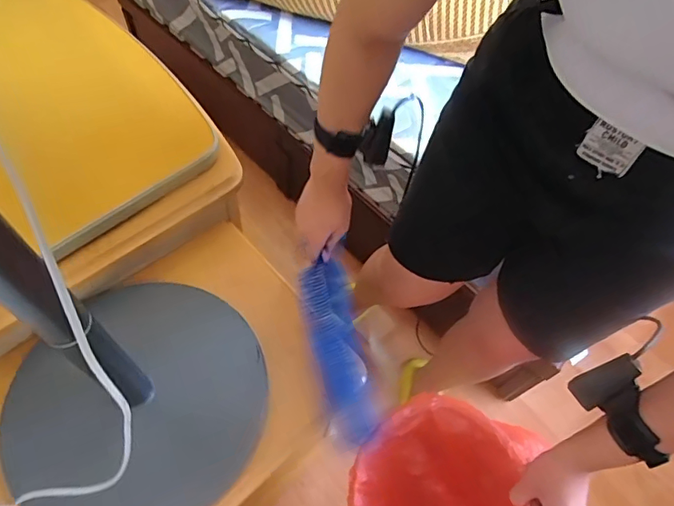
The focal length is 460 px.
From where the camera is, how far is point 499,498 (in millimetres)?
687

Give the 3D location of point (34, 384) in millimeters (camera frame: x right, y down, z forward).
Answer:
(-371, 161, 567)

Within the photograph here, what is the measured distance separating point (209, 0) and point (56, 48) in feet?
1.646

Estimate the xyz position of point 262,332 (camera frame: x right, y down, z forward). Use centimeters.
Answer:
(-11.6, 12.3, 72.1)

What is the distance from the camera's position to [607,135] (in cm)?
40.0

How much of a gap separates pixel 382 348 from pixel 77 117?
0.846m

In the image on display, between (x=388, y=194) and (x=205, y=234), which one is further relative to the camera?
(x=388, y=194)

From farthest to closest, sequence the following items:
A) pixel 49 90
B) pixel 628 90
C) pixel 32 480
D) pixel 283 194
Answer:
pixel 283 194
pixel 49 90
pixel 32 480
pixel 628 90

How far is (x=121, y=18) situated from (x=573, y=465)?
6.902 feet

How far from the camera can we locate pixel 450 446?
2.366ft

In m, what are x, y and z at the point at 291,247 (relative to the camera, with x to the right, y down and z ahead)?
(-0.147, -0.017, 1.488)

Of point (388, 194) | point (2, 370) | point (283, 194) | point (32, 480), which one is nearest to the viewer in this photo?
point (32, 480)

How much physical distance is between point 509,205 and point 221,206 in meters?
0.430

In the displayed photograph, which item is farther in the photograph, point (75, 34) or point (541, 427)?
point (541, 427)

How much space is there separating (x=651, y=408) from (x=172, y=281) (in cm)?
63.0

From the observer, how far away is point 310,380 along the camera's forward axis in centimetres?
69.5

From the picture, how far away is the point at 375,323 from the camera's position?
1.228 metres

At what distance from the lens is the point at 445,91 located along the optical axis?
1.133m

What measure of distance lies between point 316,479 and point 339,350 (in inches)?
20.36

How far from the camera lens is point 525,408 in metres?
1.144

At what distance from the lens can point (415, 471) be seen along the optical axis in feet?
2.256

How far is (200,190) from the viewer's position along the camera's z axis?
71.0 centimetres

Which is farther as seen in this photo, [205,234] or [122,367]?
[205,234]
